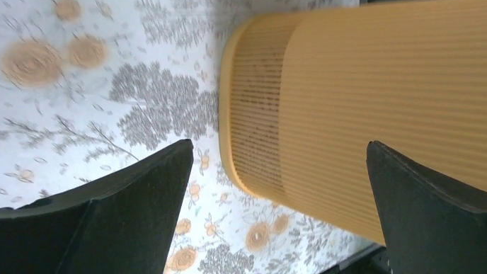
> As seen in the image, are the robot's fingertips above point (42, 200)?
Yes.
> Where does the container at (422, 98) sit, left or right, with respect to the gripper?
Right.
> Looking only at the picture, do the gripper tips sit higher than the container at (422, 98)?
No.
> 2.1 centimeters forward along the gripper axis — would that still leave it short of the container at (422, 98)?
Yes.
